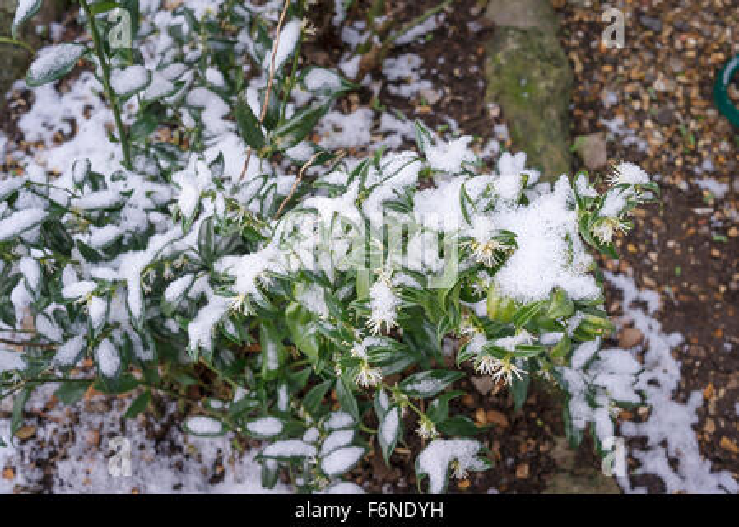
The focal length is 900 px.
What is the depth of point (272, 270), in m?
0.733
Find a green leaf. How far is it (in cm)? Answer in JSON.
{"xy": [428, 382], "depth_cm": 85.2}
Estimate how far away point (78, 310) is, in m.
0.850
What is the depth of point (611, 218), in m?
0.659
